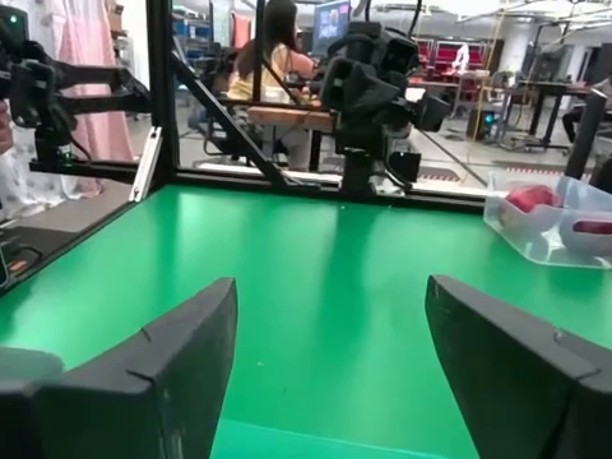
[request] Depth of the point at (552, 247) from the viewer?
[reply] I'd estimate 60.5 centimetres.
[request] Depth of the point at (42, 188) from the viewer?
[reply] I'd estimate 296.7 centimetres.
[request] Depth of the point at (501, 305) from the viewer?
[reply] I'd estimate 8.7 centimetres.
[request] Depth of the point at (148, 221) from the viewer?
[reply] I'd estimate 64.4 centimetres.
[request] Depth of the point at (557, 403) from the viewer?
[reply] I'd estimate 6.3 centimetres.
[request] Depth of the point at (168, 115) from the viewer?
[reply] I'd estimate 78.2 centimetres.
